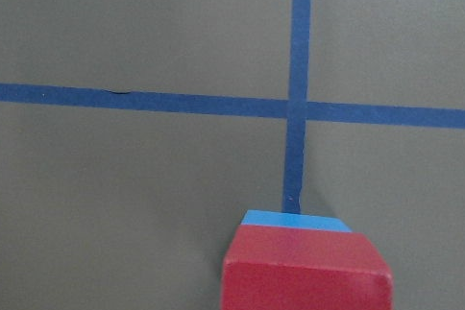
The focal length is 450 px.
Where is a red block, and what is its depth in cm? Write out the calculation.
Location: (306, 292)
Edge pixels: (222, 289), (391, 297)
Span in the image = sqrt((391 - 222)^2 + (297 - 289)^2) = 169 px
True span ≈ 5.1 cm
Depth = focal length * true span / span in the image = 450 * 5.1 / 169 = 13.6 cm
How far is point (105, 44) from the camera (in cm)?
24.2
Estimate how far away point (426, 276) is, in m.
0.23
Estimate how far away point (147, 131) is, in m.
0.24
